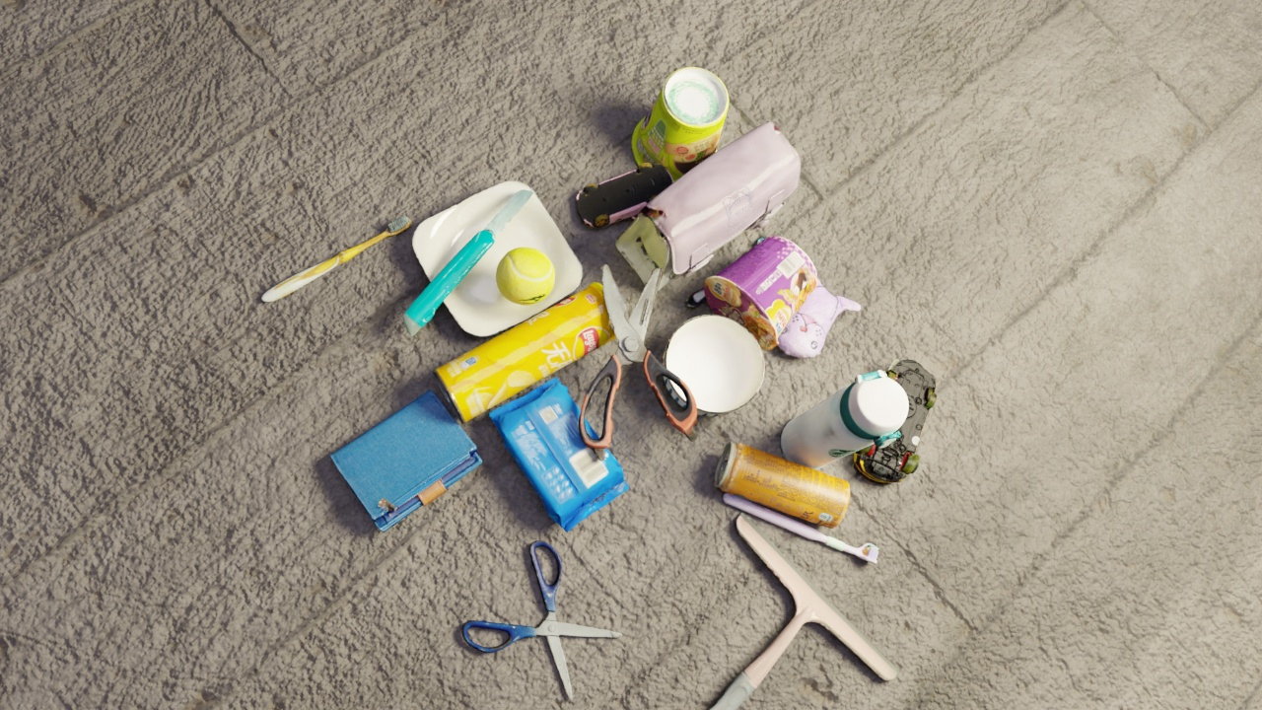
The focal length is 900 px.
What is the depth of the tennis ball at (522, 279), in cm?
100.9
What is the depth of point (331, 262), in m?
1.034
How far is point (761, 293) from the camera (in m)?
1.013
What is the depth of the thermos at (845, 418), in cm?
96.8
